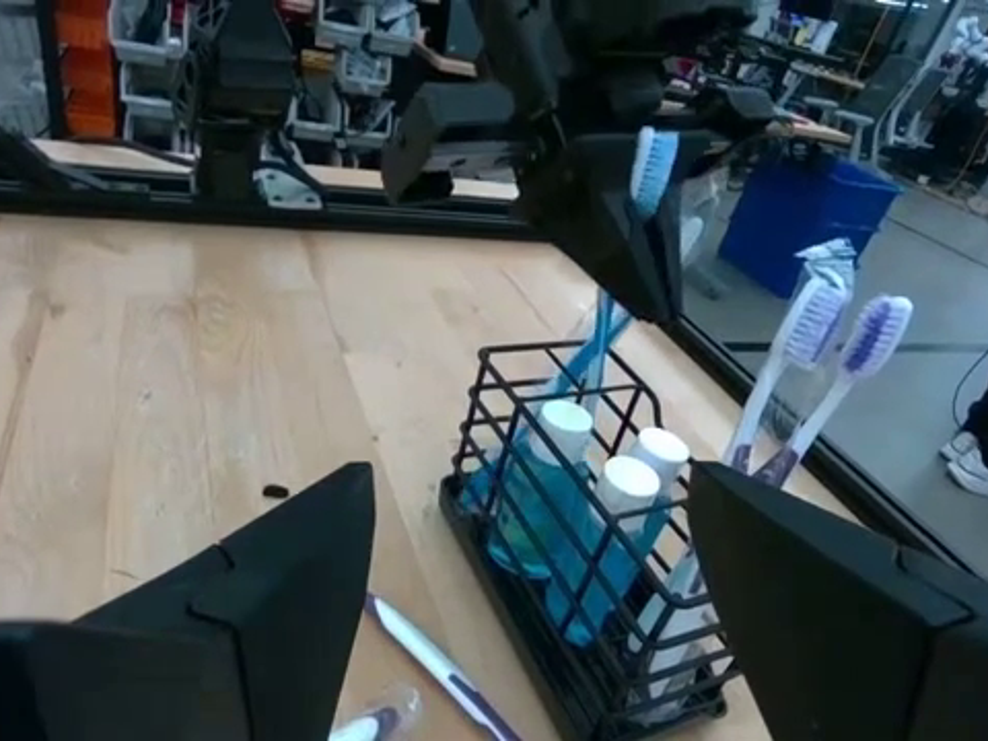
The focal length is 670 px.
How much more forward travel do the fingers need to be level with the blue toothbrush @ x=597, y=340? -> About 0.213 metres
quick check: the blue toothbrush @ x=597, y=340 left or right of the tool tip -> Right
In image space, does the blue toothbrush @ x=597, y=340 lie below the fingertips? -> No
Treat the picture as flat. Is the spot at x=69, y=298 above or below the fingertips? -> Above
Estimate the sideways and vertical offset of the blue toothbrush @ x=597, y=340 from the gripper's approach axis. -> Right 0.053 metres, down 0.043 metres
